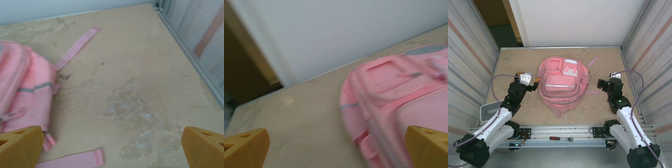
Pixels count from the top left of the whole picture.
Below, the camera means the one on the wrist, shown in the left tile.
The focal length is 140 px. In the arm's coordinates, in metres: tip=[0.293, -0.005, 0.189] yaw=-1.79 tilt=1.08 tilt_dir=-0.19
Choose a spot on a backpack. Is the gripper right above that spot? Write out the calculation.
Backpack: pixel (24, 84)
Where the gripper would land: (119, 162)
Gap right in the picture ≈ -0.195 m
Gap up in the picture ≈ 0.141 m
Picture right, in the arm's axes = (cos(yaw), sin(yaw)) = (cos(-1.79), sin(-1.79)) = (-0.217, -0.976)
Picture up, in the arm's axes = (-sin(yaw), cos(yaw)) = (0.976, -0.217)
Move = gap right × picture right + gap up × picture up = -0.195 × (-0.217, -0.976) + 0.141 × (0.976, -0.217) = (0.180, 0.160) m
New position = tip + move = (0.293, -0.005) + (0.180, 0.160) = (0.473, 0.155) m
Distance to move = √(0.180² + 0.160²) = 0.241 m
Lined up (within 0.02 m)? 0.241 ≥ 0.02, so no
